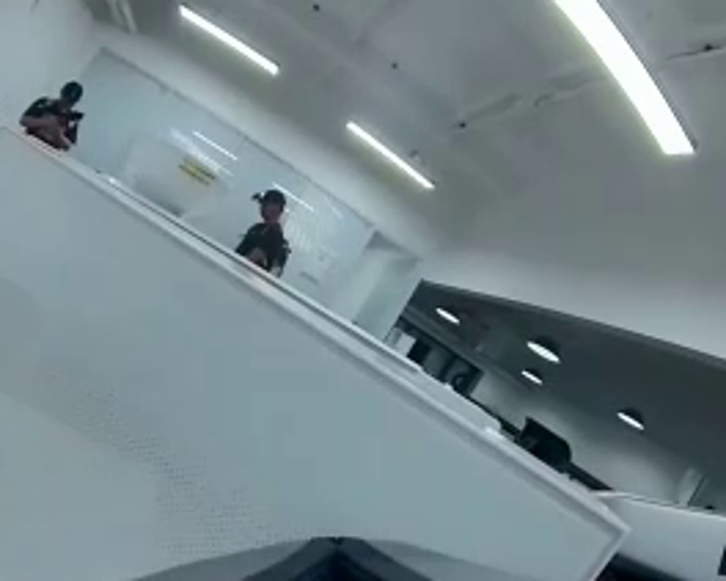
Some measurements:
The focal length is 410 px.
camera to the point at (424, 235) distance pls 5.92 m
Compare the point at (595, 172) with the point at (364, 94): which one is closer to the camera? The point at (595, 172)
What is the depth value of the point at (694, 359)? 2.81 m
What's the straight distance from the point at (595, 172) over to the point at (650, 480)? 3.71 m
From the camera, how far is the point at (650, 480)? 4.28 m
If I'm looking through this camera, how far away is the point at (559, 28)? 2.89 m
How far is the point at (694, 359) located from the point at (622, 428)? 2.37 m
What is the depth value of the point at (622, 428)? 4.72 m
